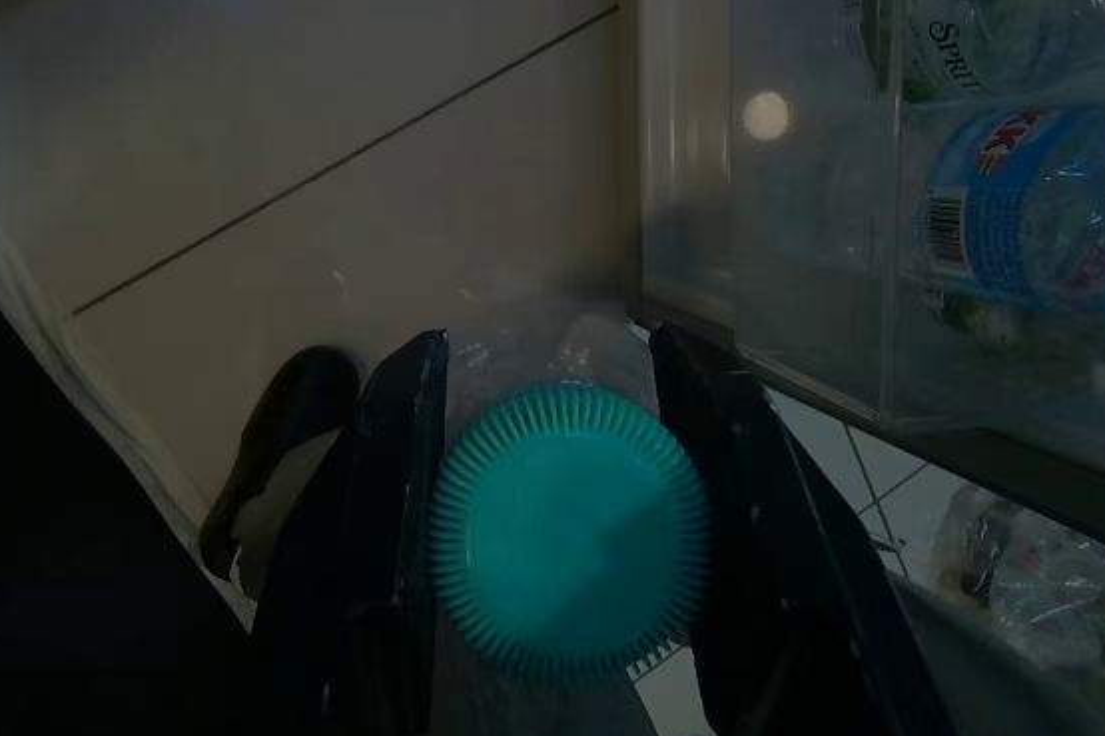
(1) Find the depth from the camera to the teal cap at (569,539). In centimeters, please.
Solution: roughly 7.9 cm
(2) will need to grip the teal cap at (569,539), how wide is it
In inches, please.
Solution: roughly 1.1 in
